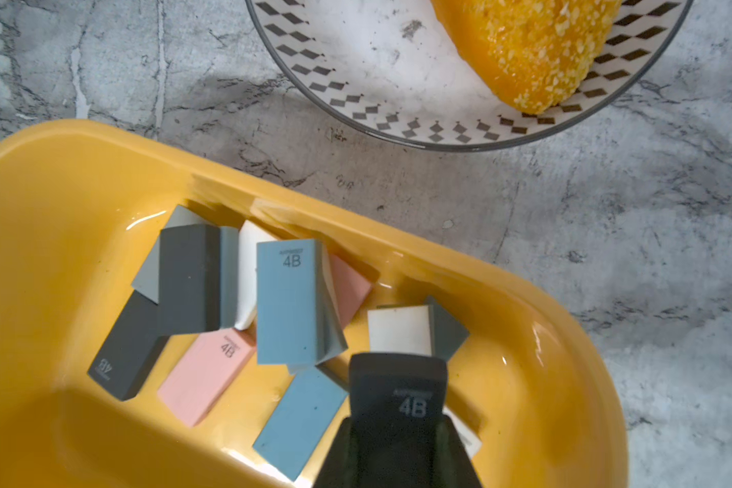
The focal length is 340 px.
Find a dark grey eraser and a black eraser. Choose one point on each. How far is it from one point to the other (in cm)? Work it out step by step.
Dark grey eraser: pixel (131, 346), depth ≈ 16.9 cm
Black eraser: pixel (397, 382), depth ≈ 8.3 cm
Difference across the image ≈ 13.2 cm
Depth difference = 16.9 − 8.3 = 8.6 cm
Total distance = √(difference across the image² + depth difference²) = √(13.2² + 8.6²) = 15.8 cm
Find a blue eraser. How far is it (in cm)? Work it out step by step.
Pixel: (308, 406)
Edges: (276, 407), (322, 435)
Apparent span = √((322 − 276)² + (435 − 407)²) = 54 px
Actual span ≈ 2.4 cm
Depth = focal length × actual span / apparent span = 340 × 2.4 / 54 = 15.1 cm
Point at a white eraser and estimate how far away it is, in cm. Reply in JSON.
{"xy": [247, 299], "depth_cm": 16.6}
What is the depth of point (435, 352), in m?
0.15
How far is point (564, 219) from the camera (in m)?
0.17
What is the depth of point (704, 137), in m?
0.17
